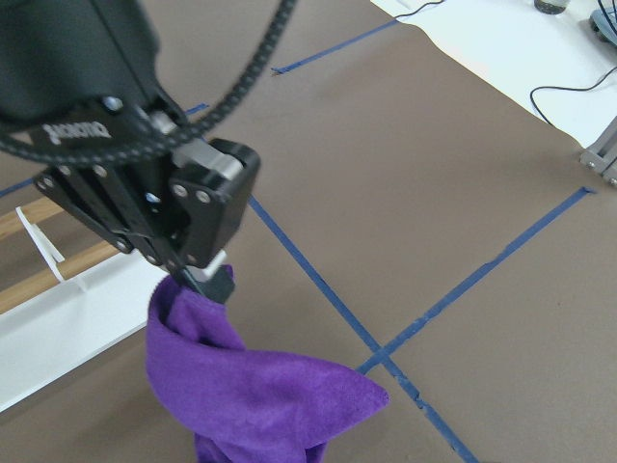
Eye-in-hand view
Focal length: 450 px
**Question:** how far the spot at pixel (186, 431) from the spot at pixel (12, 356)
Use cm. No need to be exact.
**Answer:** 18 centimeters

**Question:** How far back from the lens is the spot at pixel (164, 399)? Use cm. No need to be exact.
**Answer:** 25 centimeters

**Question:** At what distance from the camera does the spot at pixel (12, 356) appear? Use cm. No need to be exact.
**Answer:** 42 centimeters

